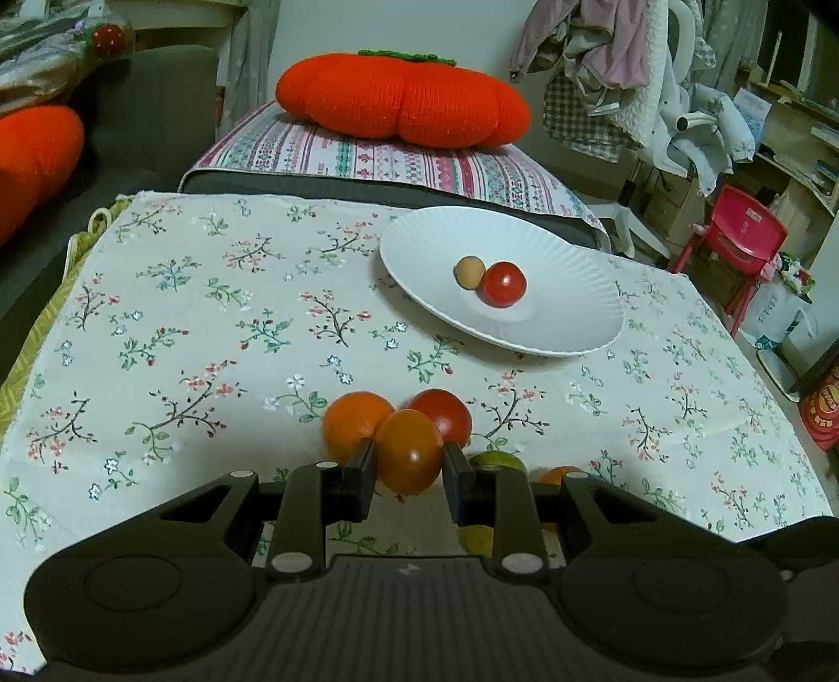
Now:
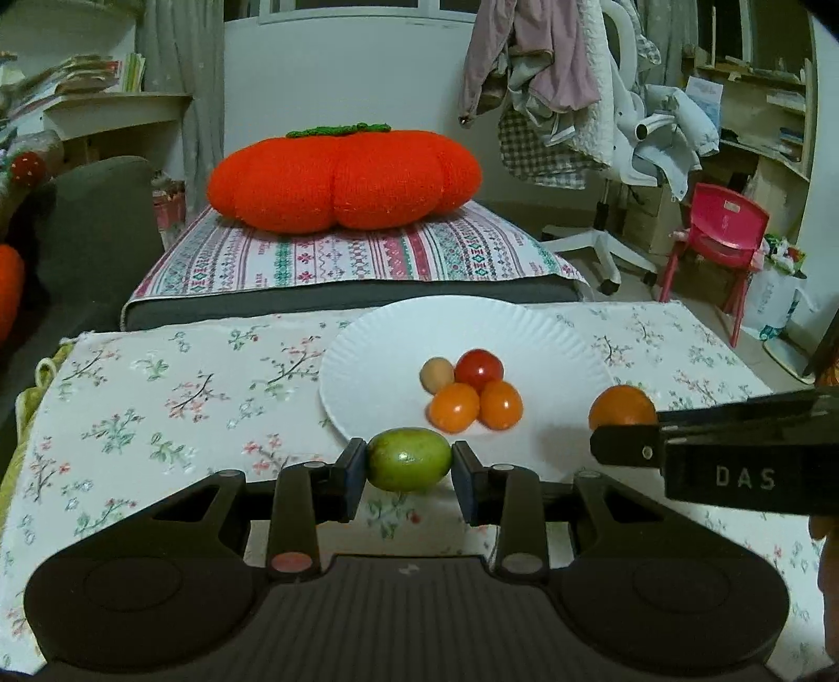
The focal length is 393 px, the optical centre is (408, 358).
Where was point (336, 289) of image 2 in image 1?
[390, 188]
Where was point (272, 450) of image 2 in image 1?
[326, 301]
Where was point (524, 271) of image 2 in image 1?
[555, 210]
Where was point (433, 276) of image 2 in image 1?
[476, 195]
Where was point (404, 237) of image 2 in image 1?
[454, 159]
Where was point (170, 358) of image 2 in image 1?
[231, 219]
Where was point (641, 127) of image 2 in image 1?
[682, 120]
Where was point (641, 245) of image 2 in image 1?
[659, 230]
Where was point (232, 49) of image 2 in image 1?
out of view
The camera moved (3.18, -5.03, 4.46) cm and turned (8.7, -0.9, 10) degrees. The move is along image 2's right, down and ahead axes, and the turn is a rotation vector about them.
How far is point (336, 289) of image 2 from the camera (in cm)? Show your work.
In image 1: (390, 188)
Lens distortion: too large to triangulate
Depth by eye: about 39.4 cm
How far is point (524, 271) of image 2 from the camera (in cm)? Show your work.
In image 1: (555, 210)
Lens distortion: too large to triangulate
Depth by eye: about 43.7 cm
